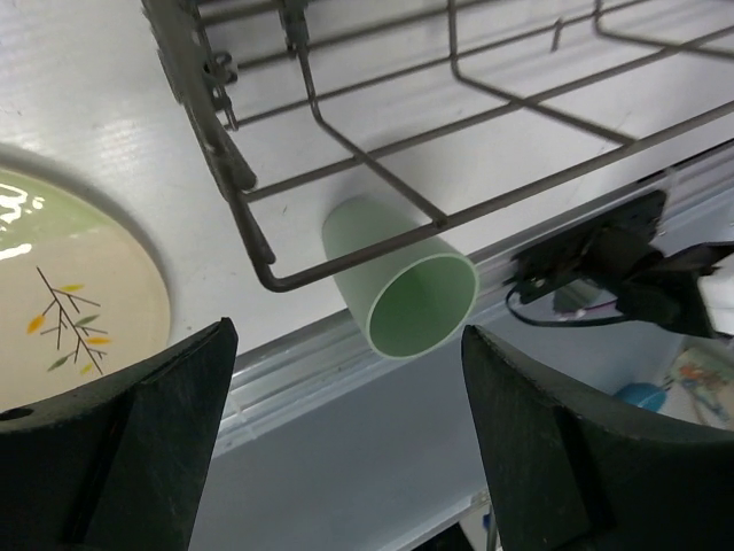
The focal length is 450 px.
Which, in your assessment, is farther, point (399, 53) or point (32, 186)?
point (399, 53)

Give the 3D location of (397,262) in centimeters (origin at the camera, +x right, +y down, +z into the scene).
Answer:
(1.7, -0.9, 24.5)

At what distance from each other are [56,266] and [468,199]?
29.9 cm

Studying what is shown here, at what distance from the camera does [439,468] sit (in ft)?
2.086

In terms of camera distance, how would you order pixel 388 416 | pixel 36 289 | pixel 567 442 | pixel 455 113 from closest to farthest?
pixel 567 442 < pixel 36 289 < pixel 455 113 < pixel 388 416

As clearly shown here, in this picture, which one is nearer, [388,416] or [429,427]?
[388,416]

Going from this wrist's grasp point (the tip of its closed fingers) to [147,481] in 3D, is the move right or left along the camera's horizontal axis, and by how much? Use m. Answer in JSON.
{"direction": "left", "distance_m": 0.039}

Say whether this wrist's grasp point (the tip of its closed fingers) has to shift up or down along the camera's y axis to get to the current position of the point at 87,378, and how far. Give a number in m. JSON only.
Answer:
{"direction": "down", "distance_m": 0.051}

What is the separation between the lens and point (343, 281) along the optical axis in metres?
0.286

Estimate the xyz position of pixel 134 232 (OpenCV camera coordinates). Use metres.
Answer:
(-0.141, -0.028, 0.272)

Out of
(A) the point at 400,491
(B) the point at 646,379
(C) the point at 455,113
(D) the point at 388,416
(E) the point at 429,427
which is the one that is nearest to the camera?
(C) the point at 455,113

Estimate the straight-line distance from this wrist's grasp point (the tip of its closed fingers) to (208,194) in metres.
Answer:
0.176

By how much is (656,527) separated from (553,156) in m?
0.392

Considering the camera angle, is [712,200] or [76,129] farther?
[712,200]

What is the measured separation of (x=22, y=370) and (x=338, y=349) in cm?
23.1

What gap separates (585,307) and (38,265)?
21.32 inches

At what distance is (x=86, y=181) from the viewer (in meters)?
0.246

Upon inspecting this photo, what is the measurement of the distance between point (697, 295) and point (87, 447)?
42.6 cm

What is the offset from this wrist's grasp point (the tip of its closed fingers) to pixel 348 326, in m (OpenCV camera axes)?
(-0.009, 0.025, 0.248)

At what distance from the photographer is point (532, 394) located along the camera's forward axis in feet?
0.285

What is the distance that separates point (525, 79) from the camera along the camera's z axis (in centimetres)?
33.7

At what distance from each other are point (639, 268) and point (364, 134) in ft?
0.987

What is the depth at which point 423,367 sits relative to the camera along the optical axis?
18.92 inches

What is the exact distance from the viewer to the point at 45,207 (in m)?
0.239

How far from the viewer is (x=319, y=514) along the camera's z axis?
1.832ft

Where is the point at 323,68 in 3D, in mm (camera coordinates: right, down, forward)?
(-25, -126, 268)

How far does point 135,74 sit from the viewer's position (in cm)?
23.0
